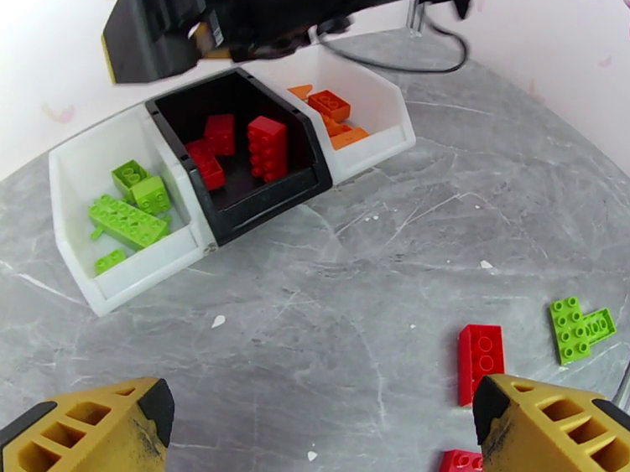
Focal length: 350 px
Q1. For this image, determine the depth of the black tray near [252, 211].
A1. ~29.2 cm

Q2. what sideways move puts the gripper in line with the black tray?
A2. left 6.2 cm

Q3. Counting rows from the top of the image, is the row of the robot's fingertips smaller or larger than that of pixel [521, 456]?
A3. smaller

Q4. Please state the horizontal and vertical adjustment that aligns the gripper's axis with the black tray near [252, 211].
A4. left 6.2 cm, down 3.8 cm

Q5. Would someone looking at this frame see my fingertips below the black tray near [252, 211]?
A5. yes

